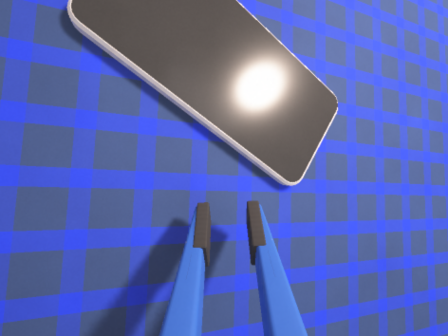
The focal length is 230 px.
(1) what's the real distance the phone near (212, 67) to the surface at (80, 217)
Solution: Close to 10.7 cm.
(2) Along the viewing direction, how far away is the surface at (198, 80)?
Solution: It's about 13.2 cm away.
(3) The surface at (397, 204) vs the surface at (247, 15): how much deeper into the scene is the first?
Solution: Looks like 4.8 cm.
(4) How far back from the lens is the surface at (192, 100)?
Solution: Roughly 13.0 cm from the viewpoint.
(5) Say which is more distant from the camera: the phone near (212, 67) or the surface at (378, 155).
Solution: The surface at (378, 155), it's more distant.
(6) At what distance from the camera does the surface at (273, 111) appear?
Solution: Looks like 14.8 cm.
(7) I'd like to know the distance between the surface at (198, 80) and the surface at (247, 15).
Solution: Roughly 5.6 cm.
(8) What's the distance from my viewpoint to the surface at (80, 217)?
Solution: 11.6 cm, roughly.
